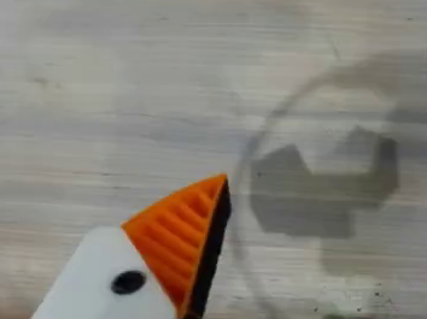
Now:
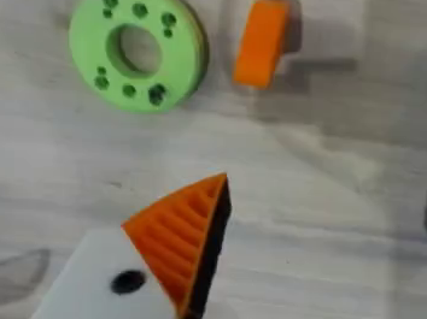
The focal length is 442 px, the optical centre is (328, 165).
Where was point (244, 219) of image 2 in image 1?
[197, 114]
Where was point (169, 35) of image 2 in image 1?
out of view
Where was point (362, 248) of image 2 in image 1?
[355, 143]
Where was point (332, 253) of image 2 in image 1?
[316, 155]
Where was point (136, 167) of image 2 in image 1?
[64, 55]
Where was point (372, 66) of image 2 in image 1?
out of view
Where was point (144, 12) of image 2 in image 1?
out of view
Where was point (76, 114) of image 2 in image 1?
out of view
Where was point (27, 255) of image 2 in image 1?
out of view
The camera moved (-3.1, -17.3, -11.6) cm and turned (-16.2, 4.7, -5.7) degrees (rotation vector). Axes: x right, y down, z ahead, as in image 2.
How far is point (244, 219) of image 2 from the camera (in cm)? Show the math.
Match in image 1: (197, 114)
Lens distortion: small
Without the rotation = (197, 114) rotated by (16.2, -4.7, 5.7) degrees = (157, -41)
Shift in y = -41 - 219 = -260 px
Pixels from centre = -41 - 165 = -206 px
Depth = (focal length * move down - pixels from centre * move ahead) / shift = (442 * (-17.3) - (-206) * (-11.6)) / (-260) = (-7646.6 - 2389.6) / (-260) = -10036.2 / (-260) = 38.6 cm
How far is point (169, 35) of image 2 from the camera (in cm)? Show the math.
Match in image 1: out of view, so can't triangulate
Depth: about 30.3 cm
